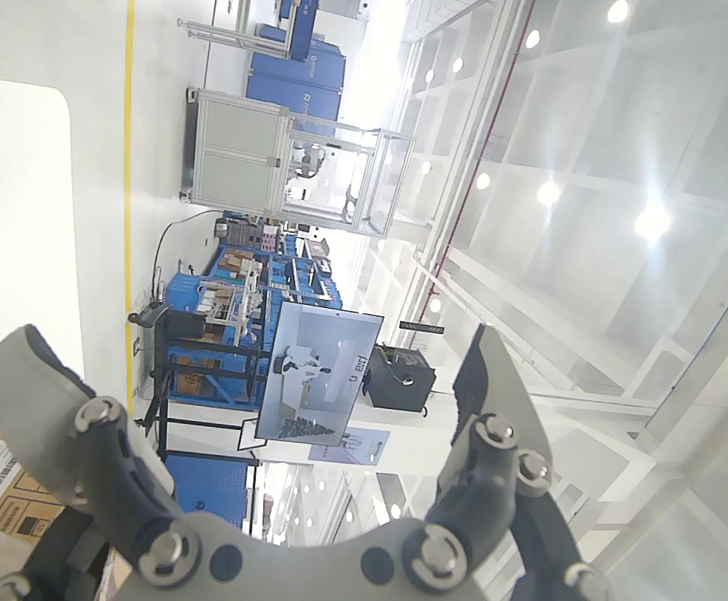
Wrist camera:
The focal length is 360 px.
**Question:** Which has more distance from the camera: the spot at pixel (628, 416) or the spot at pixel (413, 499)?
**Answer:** The spot at pixel (413, 499)

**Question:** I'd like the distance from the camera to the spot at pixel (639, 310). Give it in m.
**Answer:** 3.81 m

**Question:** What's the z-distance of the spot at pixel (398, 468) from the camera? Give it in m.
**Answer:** 4.11 m

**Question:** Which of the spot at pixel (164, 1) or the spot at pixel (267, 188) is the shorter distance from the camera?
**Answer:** The spot at pixel (164, 1)

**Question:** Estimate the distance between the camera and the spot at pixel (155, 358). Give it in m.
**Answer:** 2.49 m

